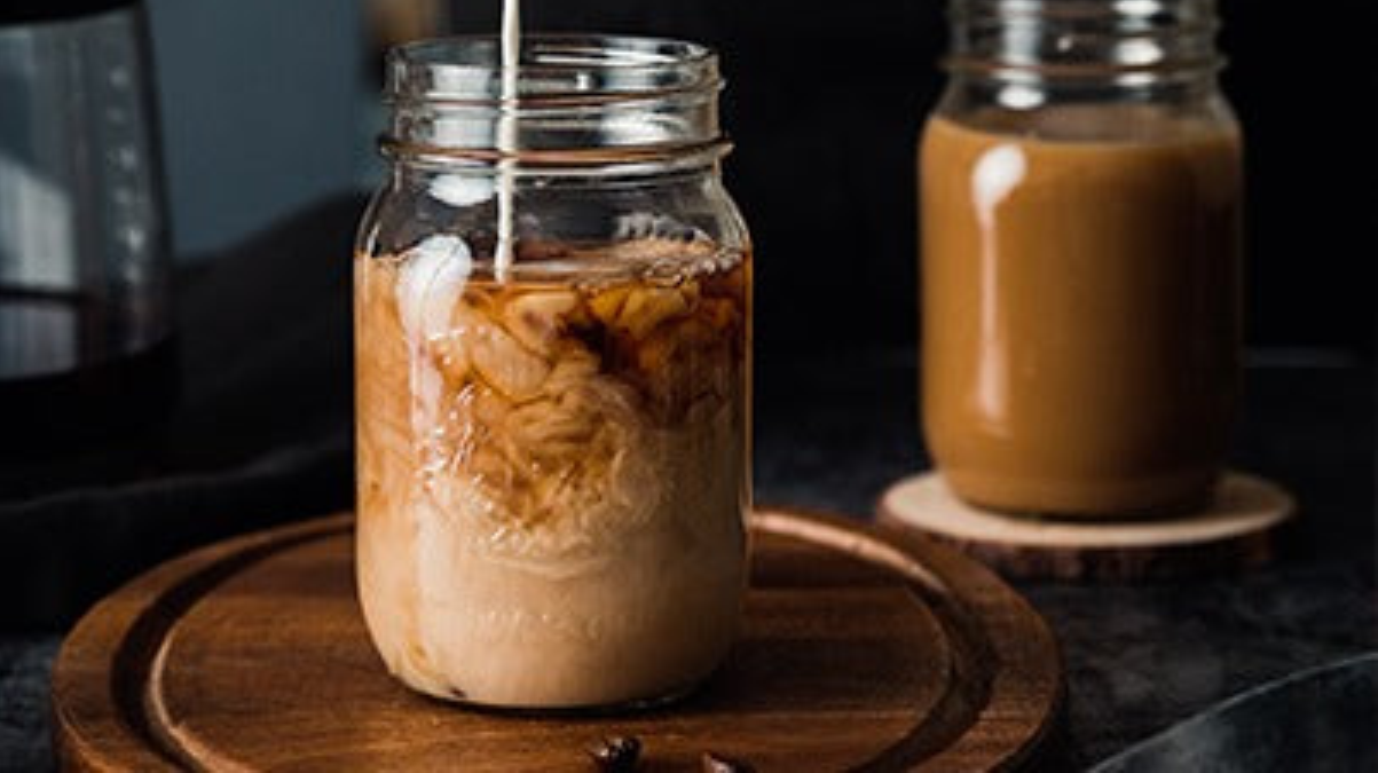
The length of the jar rim at (554, 101) is about 2.7 inches.
The longest measurement of the wooden coaster at (1101, 541) is around 3.7 inches.
A gripper closing on the glass mason jar of iced coffee at (554, 372) needs an opening of about 3.1 inches.
Lengthwise, the glass mason jar of iced coffee at (554, 372) comes in at around 5.4 inches.
When the wooden coaster at (1101, 541) and the glass mason jar of iced coffee at (554, 372) are compared by camera distance, the farther is the wooden coaster.
The estimated distance from the glass mason jar of iced coffee at (554, 372) to the jar rim at (554, 101) is 2.2 inches.
